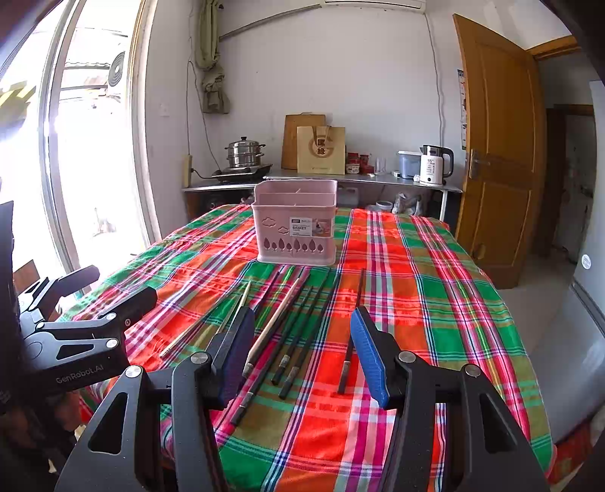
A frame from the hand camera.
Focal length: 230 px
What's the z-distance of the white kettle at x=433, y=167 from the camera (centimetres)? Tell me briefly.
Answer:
The camera is 109.5 cm from the white kettle at x=433, y=167.
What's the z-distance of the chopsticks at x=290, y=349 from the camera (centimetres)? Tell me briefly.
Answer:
The camera is 24.8 cm from the chopsticks at x=290, y=349.
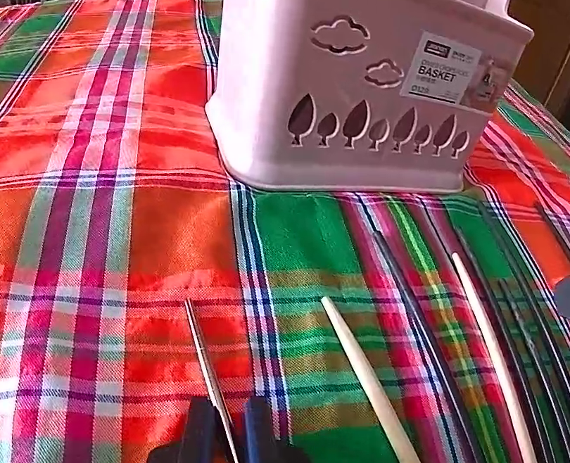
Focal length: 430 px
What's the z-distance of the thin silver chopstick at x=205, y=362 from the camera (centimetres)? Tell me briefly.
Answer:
The camera is 13.3 cm from the thin silver chopstick at x=205, y=362.
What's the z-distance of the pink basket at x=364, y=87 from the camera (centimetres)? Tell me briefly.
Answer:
The camera is 18.8 cm from the pink basket at x=364, y=87.
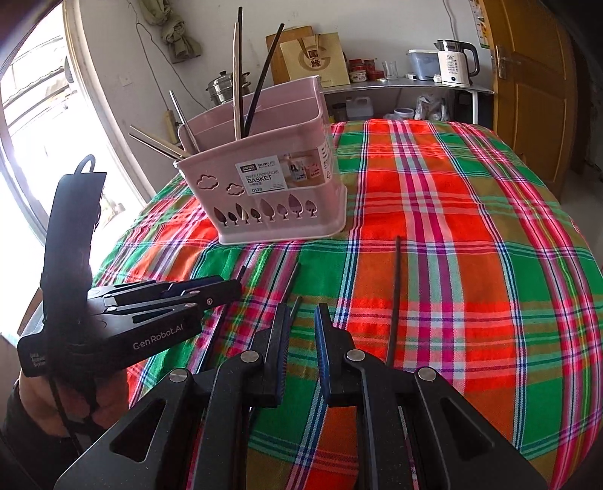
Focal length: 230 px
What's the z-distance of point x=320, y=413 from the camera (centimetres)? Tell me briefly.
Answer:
The camera is 11.6 cm from point x=320, y=413.
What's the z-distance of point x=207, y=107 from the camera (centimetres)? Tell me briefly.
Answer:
The camera is 140.8 cm from point x=207, y=107.
